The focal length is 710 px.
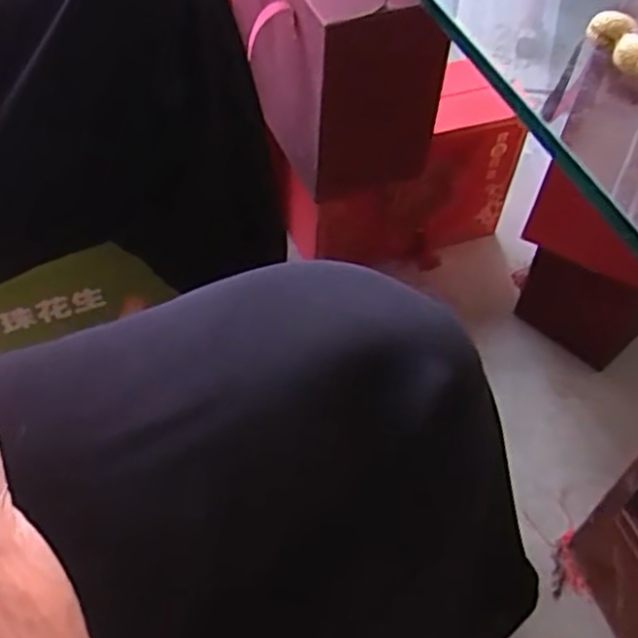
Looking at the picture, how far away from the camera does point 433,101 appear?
2.261 ft

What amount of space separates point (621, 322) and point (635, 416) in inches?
4.75

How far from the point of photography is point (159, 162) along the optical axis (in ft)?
1.586

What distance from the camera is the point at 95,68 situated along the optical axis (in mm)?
432

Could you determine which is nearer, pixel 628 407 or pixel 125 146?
pixel 125 146

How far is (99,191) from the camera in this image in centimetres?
48.8

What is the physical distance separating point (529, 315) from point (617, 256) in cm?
26.3

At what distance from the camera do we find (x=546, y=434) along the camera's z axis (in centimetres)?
77.6

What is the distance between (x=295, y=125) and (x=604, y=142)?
0.394 m

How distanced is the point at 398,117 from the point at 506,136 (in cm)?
19.7

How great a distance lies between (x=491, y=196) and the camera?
936 mm

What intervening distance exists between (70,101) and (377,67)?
1.042ft

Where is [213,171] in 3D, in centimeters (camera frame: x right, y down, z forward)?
(-7.3, -10.2, 48.7)

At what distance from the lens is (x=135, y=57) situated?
0.439 meters

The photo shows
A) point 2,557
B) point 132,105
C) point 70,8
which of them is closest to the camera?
point 2,557

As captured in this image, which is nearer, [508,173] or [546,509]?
[546,509]

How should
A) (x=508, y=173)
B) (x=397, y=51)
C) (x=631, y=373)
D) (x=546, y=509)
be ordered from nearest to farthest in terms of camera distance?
(x=397, y=51), (x=546, y=509), (x=631, y=373), (x=508, y=173)

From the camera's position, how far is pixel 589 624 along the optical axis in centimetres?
64.9

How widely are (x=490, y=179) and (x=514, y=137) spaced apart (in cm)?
7.2

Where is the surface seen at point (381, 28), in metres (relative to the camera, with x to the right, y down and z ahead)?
(0.053, -0.249, 0.608)

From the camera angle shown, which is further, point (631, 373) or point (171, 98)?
point (631, 373)

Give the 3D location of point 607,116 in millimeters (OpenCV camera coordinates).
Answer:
(139, -98, 350)

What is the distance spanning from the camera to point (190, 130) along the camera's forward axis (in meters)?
0.475
